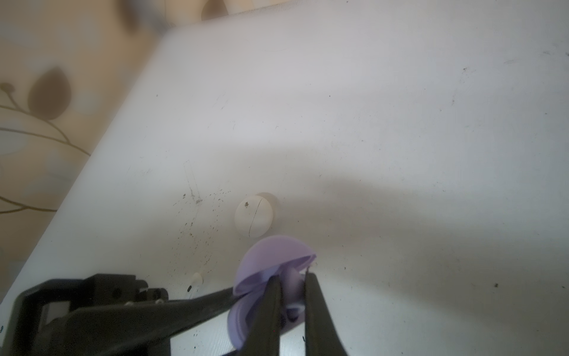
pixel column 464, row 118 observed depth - 23 centimetres.
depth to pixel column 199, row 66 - 45 centimetres.
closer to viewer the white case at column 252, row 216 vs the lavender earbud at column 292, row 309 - The lavender earbud.
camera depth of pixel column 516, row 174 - 20 centimetres.
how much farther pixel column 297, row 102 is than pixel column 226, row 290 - 22 centimetres.
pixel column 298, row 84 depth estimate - 34 centimetres.
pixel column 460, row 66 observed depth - 26 centimetres.
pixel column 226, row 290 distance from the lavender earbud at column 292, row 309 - 3 centimetres.
